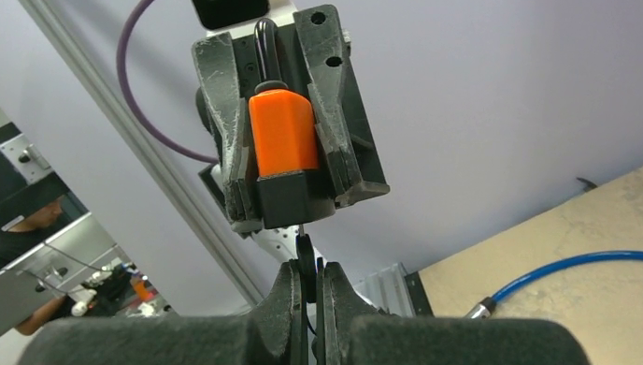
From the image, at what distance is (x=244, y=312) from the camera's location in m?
1.056

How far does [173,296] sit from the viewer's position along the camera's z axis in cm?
104.8

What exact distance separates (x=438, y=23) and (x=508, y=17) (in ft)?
0.382

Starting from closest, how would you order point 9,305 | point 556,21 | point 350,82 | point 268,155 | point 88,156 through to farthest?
point 268,155 → point 350,82 → point 556,21 → point 88,156 → point 9,305

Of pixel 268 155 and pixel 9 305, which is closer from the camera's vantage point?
pixel 268 155

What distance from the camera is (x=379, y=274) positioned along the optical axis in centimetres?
87.5

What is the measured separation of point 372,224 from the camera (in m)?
0.834

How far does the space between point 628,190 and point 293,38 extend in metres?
0.750

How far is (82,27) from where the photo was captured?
2.188ft

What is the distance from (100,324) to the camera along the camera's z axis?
0.034 metres

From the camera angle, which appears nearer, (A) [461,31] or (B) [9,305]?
(A) [461,31]

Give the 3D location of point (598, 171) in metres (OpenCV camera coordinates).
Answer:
(0.533, -0.021, 0.776)

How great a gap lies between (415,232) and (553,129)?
1.060 ft

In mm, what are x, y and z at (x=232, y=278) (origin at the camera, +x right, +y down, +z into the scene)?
(-184, 196, 835)

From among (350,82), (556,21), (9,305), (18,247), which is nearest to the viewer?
(350,82)

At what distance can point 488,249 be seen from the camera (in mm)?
769

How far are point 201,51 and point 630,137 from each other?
32.99 inches

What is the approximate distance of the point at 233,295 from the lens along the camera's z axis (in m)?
1.036

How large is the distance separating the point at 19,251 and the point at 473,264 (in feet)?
4.063

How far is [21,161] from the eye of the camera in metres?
1.038

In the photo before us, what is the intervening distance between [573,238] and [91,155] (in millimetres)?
964

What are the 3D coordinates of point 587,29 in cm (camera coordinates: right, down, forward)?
(44.9, -25.8, 67.6)

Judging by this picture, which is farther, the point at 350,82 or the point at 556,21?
the point at 556,21
